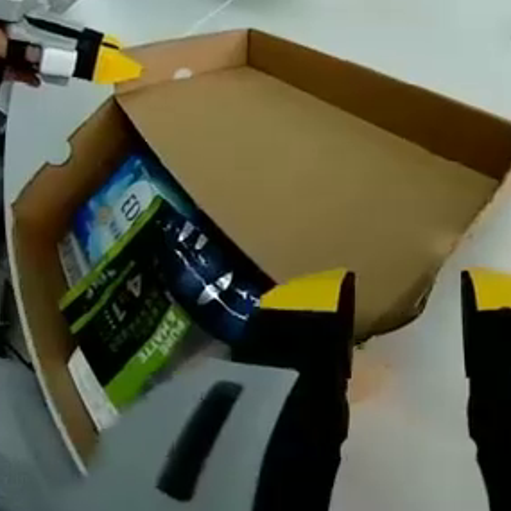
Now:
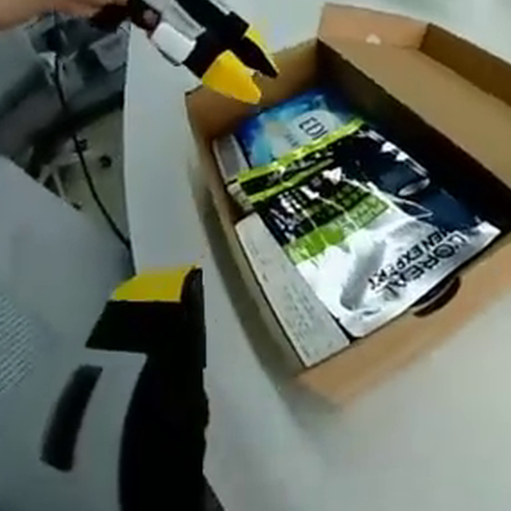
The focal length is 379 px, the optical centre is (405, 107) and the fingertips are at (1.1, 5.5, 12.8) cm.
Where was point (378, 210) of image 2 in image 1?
[179, 329]
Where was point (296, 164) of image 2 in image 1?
[105, 274]
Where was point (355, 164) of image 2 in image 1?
[154, 264]
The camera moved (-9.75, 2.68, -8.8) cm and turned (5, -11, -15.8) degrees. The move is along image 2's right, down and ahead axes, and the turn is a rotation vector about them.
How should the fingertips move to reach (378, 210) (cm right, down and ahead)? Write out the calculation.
Same point in image 1: (179, 329)
Lens distortion: too large to triangulate
Depth by eye: about 24.3 cm
Right of the camera: about -1.8 cm
Down from the camera: about 6.9 cm
From the fingertips = (right, down, depth) - fingertips = (-1.8, 6.9, 24.3) - (1.1, 5.5, 12.8) = (-2.9, 1.4, 11.5) cm
Would the fingertips close on that exact spot? no
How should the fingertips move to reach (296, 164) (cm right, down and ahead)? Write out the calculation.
Same point in image 1: (105, 274)
Lens distortion: too large to triangulate
Depth by eye: about 28.5 cm
Right of the camera: about -8.5 cm
Down from the camera: about 4.4 cm
From the fingertips = (right, down, depth) - fingertips = (-8.5, 4.4, 28.5) - (1.1, 5.5, 12.8) = (-9.6, -1.1, 15.7) cm
Would the fingertips close on that exact spot? no
